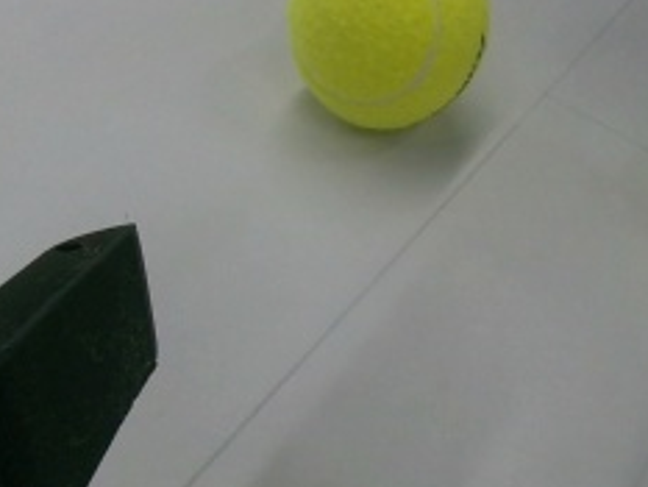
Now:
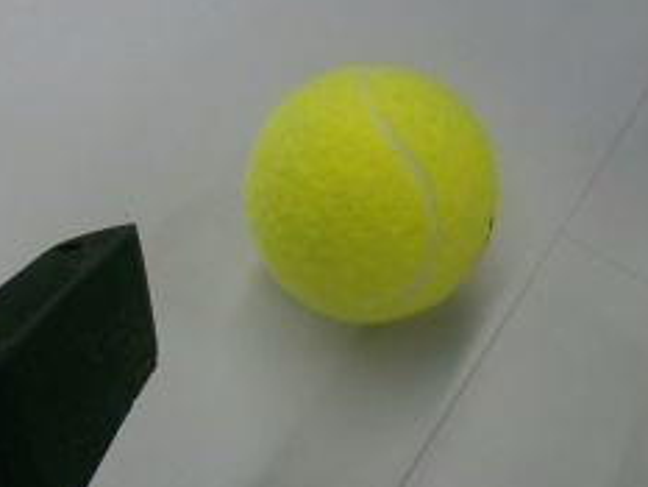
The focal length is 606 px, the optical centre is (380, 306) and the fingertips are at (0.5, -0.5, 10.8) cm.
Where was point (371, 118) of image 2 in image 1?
out of view
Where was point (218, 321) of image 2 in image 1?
[261, 131]
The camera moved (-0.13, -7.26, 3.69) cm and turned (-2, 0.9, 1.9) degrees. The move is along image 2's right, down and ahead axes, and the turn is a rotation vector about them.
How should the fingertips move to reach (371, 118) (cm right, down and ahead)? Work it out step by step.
In image 1: out of view, so can't triangulate
Depth ≈ 13.2 cm
Right of the camera = (x − centre x) × depth / focal length = (371 − 380) × 13.2 / 606 = -0.2 cm
Down from the camera = (y − centre y) × depth / focal length = (118 − 306) × 13.2 / 606 = -4.1 cm
Offset = (right, down, depth) − fingertips = (-0.2, -4.1, 13.2) − (0.5, -0.5, 10.8) = (-0.7, -3.6, 2.4) cm
Between the fingers? no
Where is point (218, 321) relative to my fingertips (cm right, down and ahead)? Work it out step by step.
In image 1: (261, 131)
Lens distortion: small
With the camera's turn undone = (261, 131) rotated by (2, -0.9, -1.9) degrees = (244, 111)
Disparity in y = 111 − 321 = -210 px
Pixels from centre = 111 − 306 = -195 px
Depth = (focal length × move down − pixels from centre × move ahead) / disparity = (606 × (-7.26) − (-195) × 3.69) / (-210) = (-4399.56 − (-719.55)) / (-210) = -3680.01 / (-210) = 17.5 cm
Right of the camera = (x − centre x) × depth / focal length = (218 − 380) × 17.5 / 606 = -4.7 cm
Down from the camera = (y − centre y) × depth / focal length = (321 − 306) × 17.5 / 606 = 0.4 cm
Offset = (right, down, depth) − fingertips = (-4.7, 0.4, 17.5) − (0.5, -0.5, 10.8) = (-5.2, 0.9, 6.7) cm
Between the fingers? no
